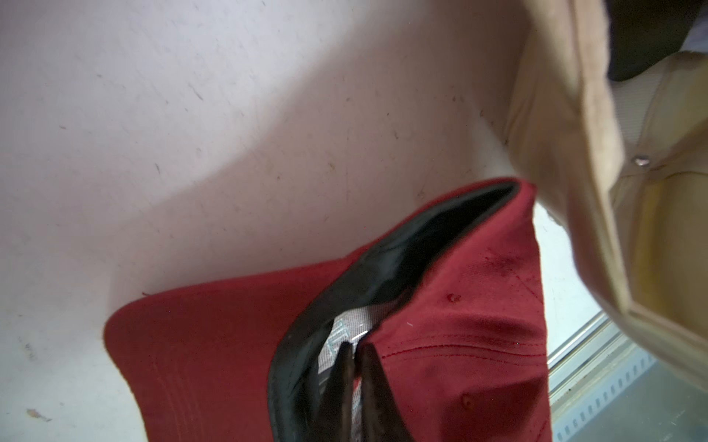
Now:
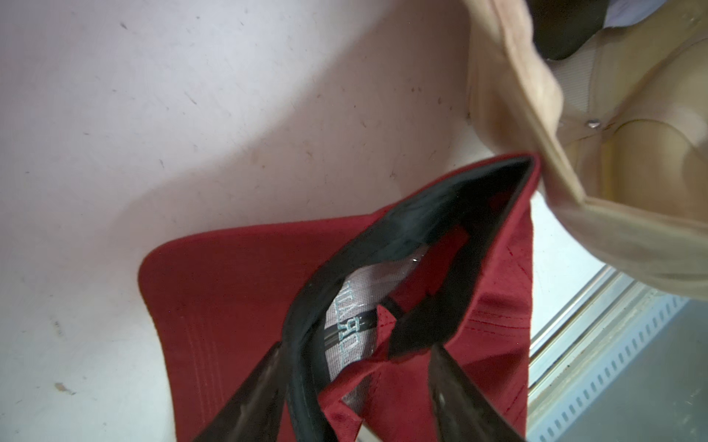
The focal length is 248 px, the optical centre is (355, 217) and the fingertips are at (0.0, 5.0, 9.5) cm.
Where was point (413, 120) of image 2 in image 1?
[450, 135]
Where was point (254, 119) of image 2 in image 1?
[271, 121]
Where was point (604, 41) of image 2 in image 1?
[675, 66]
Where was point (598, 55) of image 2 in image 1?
[664, 81]
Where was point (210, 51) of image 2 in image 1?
[222, 35]
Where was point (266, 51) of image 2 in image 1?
[291, 40]
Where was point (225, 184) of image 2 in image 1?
[232, 195]
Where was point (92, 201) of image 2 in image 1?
[70, 209]
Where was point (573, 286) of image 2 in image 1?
[586, 313]
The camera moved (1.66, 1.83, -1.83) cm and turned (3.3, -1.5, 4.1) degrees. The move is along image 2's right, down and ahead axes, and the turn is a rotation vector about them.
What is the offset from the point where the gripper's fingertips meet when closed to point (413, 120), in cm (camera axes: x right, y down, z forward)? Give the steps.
Match in image 1: (450, 135)
Lens distortion: small
Corrected for the turn = (450, 135) rotated by (-3.3, 1.5, -4.1) degrees = (450, 143)
Shift in x = 450 − 413 = 37 px
Pixels from centre = 450 − 355 = 95 px
Depth = (focal length × move right − pixels from centre × move ahead) / shift = (248 × 1.66 − 95 × (-1.83)) / 37 = (411.68 − (-173.85)) / 37 = 585.53 / 37 = 15.8 cm
Right of the camera ≈ 3.7 cm
Down from the camera ≈ -5.8 cm
Offset = (right, down, depth) − fingertips = (3.7, -5.8, 15.8) − (0.0, 5.0, 9.5) = (3.7, -10.8, 6.3) cm
Would the fingertips close on that exact spot? no
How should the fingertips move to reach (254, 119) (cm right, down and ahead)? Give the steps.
Match in image 1: (271, 121)
Lens distortion: small
Corrected for the turn = (271, 121) rotated by (-3.3, 1.5, -4.1) degrees = (274, 144)
Shift in y = 144 − 119 = 25 px
Pixels from centre = 144 − 217 = -73 px
Depth = (focal length × move down − pixels from centre × move ahead) / shift = (248 × 1.83 − (-73) × (-1.83)) / 25 = (453.84 − 133.59) / 25 = 320.25 / 25 = 12.8 cm
Right of the camera ≈ -5.2 cm
Down from the camera ≈ -4.8 cm
Offset = (right, down, depth) − fingertips = (-5.2, -4.8, 12.8) − (0.0, 5.0, 9.5) = (-5.2, -9.8, 3.3) cm
Would the fingertips close on that exact spot? no
